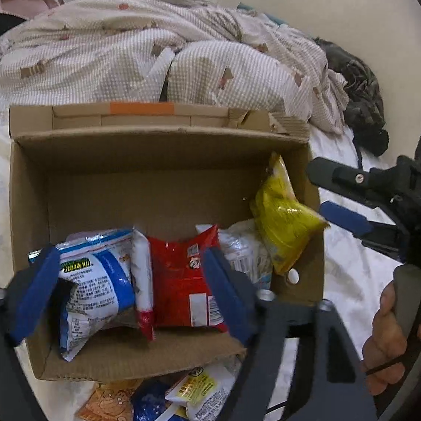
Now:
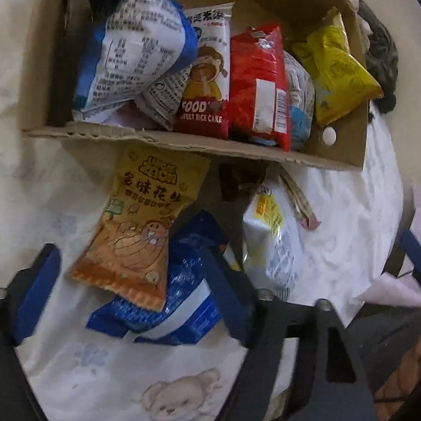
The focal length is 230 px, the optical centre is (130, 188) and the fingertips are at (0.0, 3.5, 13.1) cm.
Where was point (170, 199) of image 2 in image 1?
[132, 379]
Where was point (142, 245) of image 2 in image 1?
[114, 404]
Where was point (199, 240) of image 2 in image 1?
[152, 399]
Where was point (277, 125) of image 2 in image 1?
[211, 321]
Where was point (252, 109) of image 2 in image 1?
[189, 316]
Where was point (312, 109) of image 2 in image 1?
[269, 266]
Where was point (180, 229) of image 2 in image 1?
[142, 391]
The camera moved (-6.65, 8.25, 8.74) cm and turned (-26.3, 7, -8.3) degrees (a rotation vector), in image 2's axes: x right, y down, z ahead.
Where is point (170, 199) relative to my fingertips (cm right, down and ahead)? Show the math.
Same point in image 1: (132, 379)
Lens distortion: noticeable, but triangulation still works here
With the camera's turn undone = (132, 379) rotated by (26.3, -7, 8.3) degrees = (91, 241)
Disparity in x = 91 - 170 = -79 px
Pixels from centre = 91 - 130 = -39 px
Depth = (focal length · move right - pixels from centre · move ahead) / disparity = (230 · (-6.65) - (-39) · 8.74) / (-79) = (-1529.5 - (-340.86)) / (-79) = -1188.64 / (-79) = 15.0 cm
Right of the camera = (x - centre x) · depth / focal length = (170 - 130) · 15.0 / 230 = 2.6 cm
Down from the camera = (y - centre y) · depth / focal length = (199 - 188) · 15.0 / 230 = 0.7 cm
From the fingertips = (right, down, depth) - fingertips = (2.6, 0.7, 15.0) - (0.0, 3.5, 13.1) = (2.6, -2.8, 1.9) cm
Would the fingertips close on that exact spot? no
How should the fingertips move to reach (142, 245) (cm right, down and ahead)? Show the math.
Same point in image 1: (114, 404)
Lens distortion: too large to triangulate
Depth by eye ≈ 12.2 cm
Right of the camera = (x - centre x) · depth / focal length = (142 - 130) · 12.2 / 230 = 0.6 cm
Down from the camera = (y - centre y) · depth / focal length = (245 - 188) · 12.2 / 230 = 3.0 cm
From the fingertips = (right, down, depth) - fingertips = (0.6, 3.0, 12.2) - (0.0, 3.5, 13.1) = (0.6, -0.5, -0.9) cm
Would the fingertips close on that exact spot? yes
